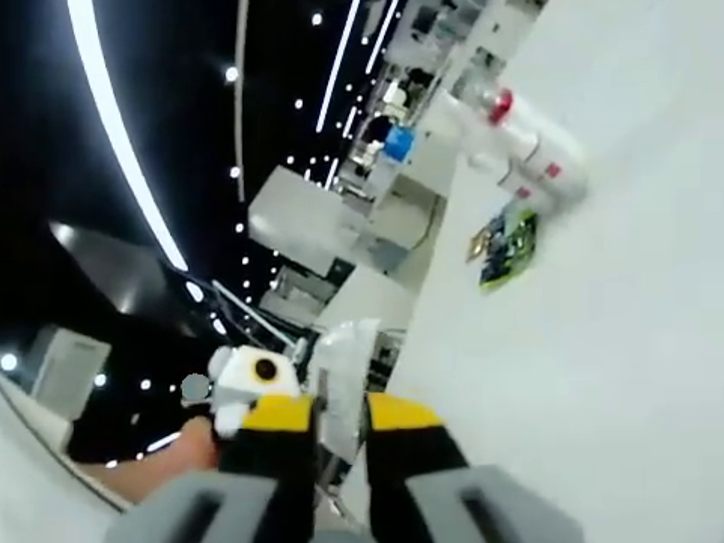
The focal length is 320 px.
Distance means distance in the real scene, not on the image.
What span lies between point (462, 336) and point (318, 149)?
17.533ft

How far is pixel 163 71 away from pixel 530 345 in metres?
2.887

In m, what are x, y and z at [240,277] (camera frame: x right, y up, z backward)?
(-2.165, -0.121, -5.328)

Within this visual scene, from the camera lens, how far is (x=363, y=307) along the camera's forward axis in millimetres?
2125

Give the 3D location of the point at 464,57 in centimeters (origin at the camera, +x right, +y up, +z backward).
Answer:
(85.9, 169.4, -201.0)

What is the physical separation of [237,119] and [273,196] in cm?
175.2

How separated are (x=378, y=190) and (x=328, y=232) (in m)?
1.346

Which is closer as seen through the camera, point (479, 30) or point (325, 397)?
point (325, 397)

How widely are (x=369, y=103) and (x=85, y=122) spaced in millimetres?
4586

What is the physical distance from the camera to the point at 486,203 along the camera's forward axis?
1.773 ft

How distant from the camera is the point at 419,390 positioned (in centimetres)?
45.0

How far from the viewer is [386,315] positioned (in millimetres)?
2132

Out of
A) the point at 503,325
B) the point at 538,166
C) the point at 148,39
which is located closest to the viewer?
the point at 538,166

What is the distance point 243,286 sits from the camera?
5354 millimetres

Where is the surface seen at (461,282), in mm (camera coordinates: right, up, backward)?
(165, -18, -504)

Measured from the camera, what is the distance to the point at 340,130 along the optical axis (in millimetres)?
5175

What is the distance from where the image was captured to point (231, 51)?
7.702 feet

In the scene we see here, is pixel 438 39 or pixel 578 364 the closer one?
pixel 578 364

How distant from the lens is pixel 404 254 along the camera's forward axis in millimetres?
4359

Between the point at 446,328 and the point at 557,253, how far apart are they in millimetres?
229

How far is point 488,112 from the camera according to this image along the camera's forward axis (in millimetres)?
283

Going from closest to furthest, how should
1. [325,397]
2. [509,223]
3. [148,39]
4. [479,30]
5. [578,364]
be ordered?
[325,397], [578,364], [509,223], [148,39], [479,30]
